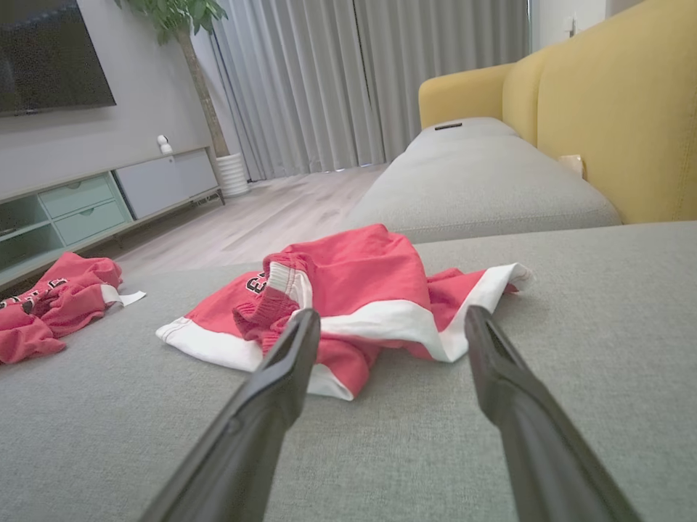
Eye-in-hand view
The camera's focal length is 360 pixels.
Query: I wonder if the spot at x=674, y=85 is further away from the camera than the garment at x=350, y=297. (Y/N)
Result: Y
Query: How far does the spot at x=642, y=270 lie from the point of view of this shot?
Result: Maybe 301 mm.
Query: Measure how far the spot at x=674, y=85 and the garment at x=350, y=297 are from each other.
Result: Somewhere around 595 mm.
Query: How far away does the spot at x=76, y=70 sit from the point where this was shot?
Result: It's about 2492 mm away.
Query: depth from camera for the spot at x=352, y=404
Result: It's about 233 mm away.
Query: Which is the far one, the spot at x=168, y=26 or the spot at x=451, y=222?
Result: The spot at x=168, y=26 sits farther back.
Query: Checking: how far is the spot at x=422, y=330 from my camera right now?
Result: The depth is 231 mm.
